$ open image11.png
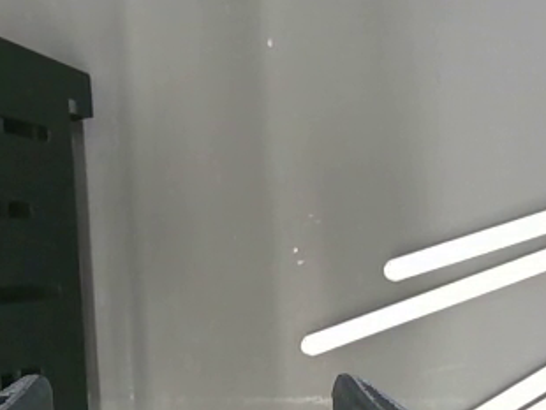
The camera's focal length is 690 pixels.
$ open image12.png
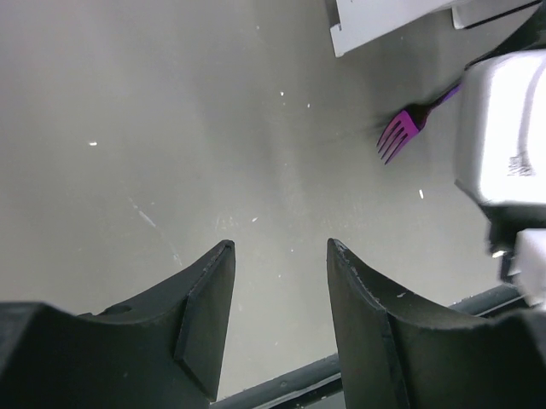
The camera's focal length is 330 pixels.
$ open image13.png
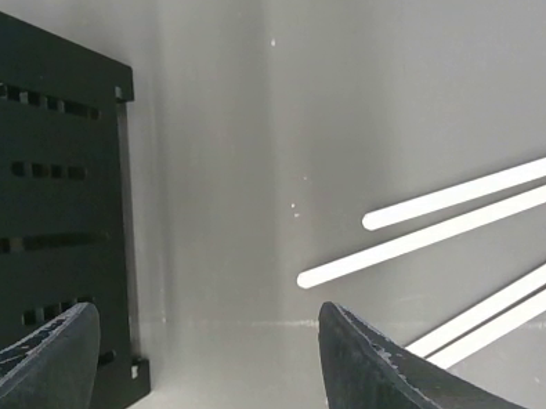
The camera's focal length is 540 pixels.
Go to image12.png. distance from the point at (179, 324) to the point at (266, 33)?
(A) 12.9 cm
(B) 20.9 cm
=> B
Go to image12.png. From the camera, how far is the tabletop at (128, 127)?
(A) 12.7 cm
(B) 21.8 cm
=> B
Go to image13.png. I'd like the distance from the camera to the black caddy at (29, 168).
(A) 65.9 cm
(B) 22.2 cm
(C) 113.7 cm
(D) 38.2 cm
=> B
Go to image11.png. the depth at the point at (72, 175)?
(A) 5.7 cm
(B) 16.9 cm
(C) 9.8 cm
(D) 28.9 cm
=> D
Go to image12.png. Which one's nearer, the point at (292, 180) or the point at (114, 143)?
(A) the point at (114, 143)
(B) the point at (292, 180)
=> A
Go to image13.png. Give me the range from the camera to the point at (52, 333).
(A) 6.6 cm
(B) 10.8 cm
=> B
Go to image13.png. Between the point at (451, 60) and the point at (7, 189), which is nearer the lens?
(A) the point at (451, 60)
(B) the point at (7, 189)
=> B
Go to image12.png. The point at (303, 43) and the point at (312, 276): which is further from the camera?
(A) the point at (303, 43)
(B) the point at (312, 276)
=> B
